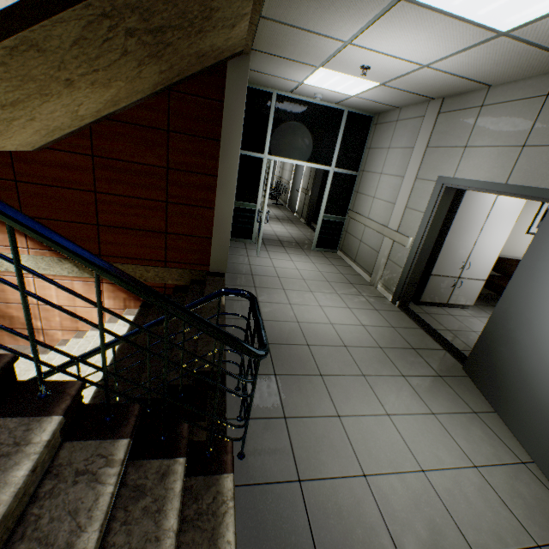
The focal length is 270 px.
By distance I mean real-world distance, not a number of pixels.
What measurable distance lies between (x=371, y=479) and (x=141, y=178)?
4.50m

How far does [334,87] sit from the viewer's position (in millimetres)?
4727

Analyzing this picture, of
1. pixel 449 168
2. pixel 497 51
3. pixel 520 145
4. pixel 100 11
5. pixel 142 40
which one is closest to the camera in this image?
pixel 100 11

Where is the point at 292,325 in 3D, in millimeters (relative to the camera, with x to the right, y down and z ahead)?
(249, 689, 3703)

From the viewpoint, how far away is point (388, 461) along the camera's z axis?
214cm

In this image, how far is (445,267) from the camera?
4.76m

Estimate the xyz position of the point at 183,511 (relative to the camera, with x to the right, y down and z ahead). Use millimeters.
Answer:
(-494, 1283, 1484)

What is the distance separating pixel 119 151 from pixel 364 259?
4.90 meters

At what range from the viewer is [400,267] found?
191 inches

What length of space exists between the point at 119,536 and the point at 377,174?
636 cm

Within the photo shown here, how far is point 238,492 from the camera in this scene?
69.6 inches

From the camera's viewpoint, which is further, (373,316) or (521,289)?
(373,316)

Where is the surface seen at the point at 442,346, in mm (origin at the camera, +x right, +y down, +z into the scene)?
(2349, 1016, 3846)

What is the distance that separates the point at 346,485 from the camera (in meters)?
1.93

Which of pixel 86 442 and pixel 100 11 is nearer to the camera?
pixel 86 442

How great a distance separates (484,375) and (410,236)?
2.41 meters

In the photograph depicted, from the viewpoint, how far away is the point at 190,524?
56.6 inches

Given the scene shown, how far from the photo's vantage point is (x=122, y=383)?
3008mm

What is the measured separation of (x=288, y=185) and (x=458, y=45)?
10930mm

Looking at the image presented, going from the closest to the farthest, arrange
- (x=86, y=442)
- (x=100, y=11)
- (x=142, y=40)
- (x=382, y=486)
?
(x=86, y=442) < (x=100, y=11) < (x=382, y=486) < (x=142, y=40)

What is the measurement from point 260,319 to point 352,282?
4.03 metres

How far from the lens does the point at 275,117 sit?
5.83m

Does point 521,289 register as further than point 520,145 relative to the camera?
No
